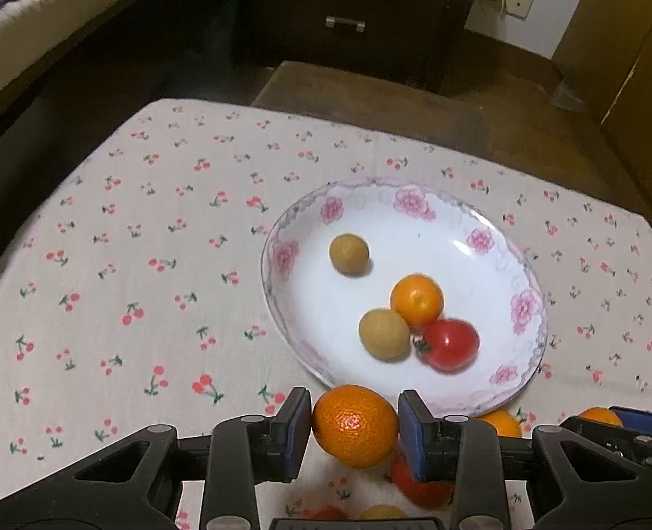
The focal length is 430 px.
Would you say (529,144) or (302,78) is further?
(529,144)

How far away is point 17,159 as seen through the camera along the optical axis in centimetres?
28.9

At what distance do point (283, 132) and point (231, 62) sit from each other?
0.70 meters

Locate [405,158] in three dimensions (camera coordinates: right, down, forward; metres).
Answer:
(0.073, -0.100, 0.387)

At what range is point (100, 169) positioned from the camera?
0.33 meters

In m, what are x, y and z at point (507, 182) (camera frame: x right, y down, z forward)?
(0.176, -0.083, 0.389)

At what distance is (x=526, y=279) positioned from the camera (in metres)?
0.28

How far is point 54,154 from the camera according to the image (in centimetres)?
34.6

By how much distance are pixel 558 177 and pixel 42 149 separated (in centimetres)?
106.3

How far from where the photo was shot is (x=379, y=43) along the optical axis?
0.95m

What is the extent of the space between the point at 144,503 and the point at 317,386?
0.18 metres

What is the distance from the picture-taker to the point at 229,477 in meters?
0.07

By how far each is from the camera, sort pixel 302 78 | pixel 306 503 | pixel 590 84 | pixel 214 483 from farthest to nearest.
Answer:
pixel 590 84
pixel 302 78
pixel 306 503
pixel 214 483

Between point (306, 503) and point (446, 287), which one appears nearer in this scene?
point (306, 503)

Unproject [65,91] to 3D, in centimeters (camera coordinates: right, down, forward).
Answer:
(-26.3, -17.9, 34.8)

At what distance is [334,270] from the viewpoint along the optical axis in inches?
11.23

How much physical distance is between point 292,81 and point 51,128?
283 mm

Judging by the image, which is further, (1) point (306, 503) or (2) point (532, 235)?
(2) point (532, 235)

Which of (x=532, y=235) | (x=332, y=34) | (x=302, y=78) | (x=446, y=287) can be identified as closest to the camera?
(x=446, y=287)

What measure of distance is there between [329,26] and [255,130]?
69.8 cm

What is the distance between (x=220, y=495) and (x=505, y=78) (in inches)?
60.90

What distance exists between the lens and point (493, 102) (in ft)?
3.77

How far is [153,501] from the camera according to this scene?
0.07 m
